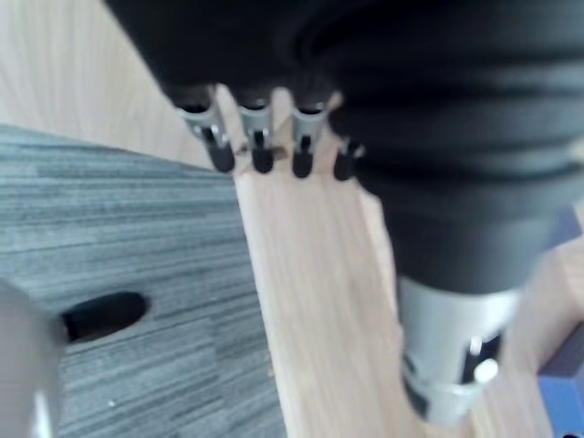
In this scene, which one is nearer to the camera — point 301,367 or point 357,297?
point 301,367

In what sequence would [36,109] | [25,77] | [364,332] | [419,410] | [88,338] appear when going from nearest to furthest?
[419,410]
[25,77]
[36,109]
[88,338]
[364,332]

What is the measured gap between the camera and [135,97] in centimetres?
37.6

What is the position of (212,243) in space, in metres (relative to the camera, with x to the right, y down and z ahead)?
(-0.190, 0.039, 0.604)

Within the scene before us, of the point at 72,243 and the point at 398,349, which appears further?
the point at 398,349

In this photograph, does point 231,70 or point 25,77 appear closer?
point 231,70

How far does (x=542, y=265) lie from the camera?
0.404 meters

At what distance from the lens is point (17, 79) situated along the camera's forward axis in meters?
0.333

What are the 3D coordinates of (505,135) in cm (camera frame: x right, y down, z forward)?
(2.8, -1.2, 3.7)

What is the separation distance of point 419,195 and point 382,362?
2.438 ft

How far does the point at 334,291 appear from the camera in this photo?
2.166ft

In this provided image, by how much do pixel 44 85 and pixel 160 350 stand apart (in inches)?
17.37

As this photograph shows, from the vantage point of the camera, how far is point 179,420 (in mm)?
491

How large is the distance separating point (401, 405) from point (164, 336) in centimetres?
57.3

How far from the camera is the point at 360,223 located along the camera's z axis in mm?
759

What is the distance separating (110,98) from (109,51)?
0.086m

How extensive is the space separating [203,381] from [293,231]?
35.2 cm

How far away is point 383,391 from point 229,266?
0.469m

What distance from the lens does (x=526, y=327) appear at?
0.331 m

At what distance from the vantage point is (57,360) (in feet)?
0.786

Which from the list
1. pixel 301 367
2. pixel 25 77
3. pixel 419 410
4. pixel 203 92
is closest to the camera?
pixel 419 410

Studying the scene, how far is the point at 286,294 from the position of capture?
59.8 cm

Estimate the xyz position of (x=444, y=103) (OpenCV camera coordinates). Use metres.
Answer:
(0.021, -0.018, 0.040)
